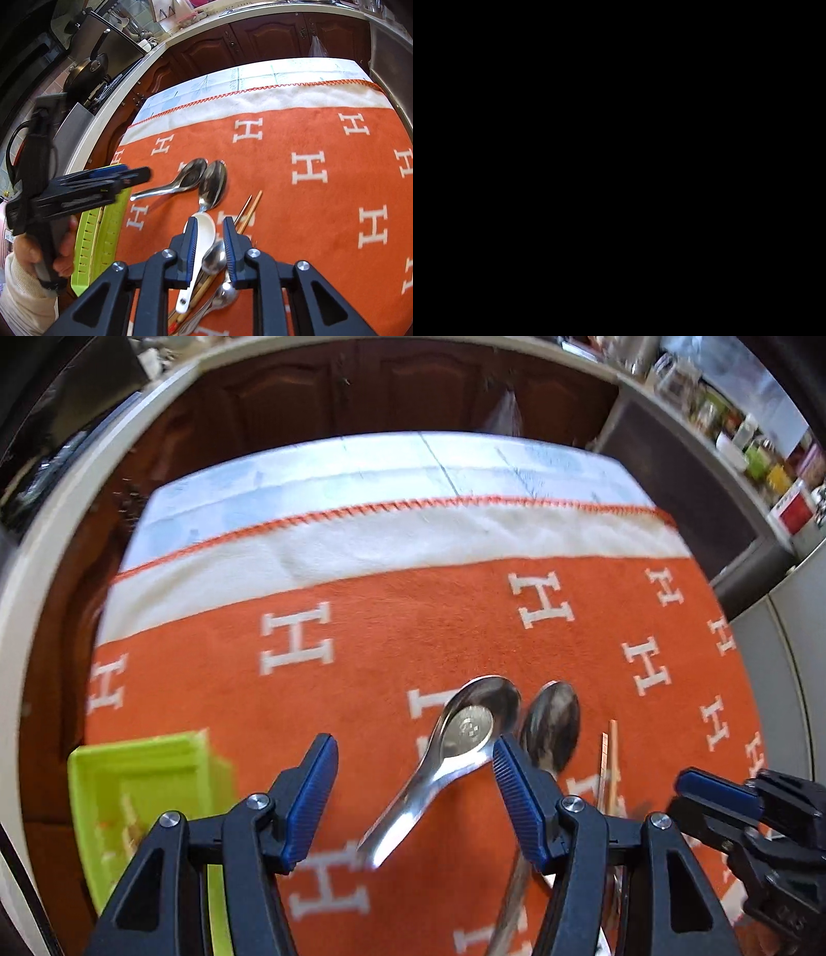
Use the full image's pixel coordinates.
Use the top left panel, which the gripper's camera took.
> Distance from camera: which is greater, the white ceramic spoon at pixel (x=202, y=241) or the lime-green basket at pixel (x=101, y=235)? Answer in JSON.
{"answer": "lime-green basket"}
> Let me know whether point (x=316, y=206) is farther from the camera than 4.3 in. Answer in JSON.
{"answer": true}
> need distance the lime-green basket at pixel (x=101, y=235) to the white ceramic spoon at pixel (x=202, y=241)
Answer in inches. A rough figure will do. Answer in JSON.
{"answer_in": 7}
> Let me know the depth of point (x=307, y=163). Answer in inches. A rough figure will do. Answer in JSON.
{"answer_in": 7}
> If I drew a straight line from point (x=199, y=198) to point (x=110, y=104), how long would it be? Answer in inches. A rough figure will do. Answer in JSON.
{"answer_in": 18}
